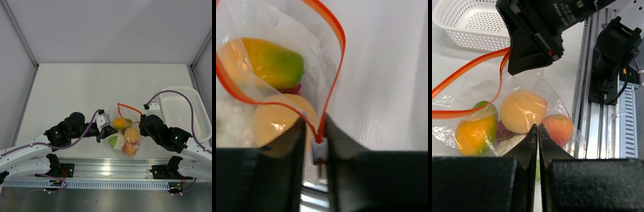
Query: How far away does the orange-green fruit located at <271, 57> sit from the point where this was shot?
a. 14 centimeters b. 8 centimeters c. 23 centimeters d. 38 centimeters
Result: c
Query: Now determine: the surface at <414, 165> or the red-orange zipper located at <342, 43>, which is farther from the camera?
a. the surface at <414, 165> b. the red-orange zipper located at <342, 43>
Result: b
Query: Tell me the distance between the camera and the surface at <276, 42>.
a. 47 centimeters b. 30 centimeters
Result: b
Query: please estimate depth for the surface at <415, 70>
a. 46 centimeters b. 29 centimeters
Result: b
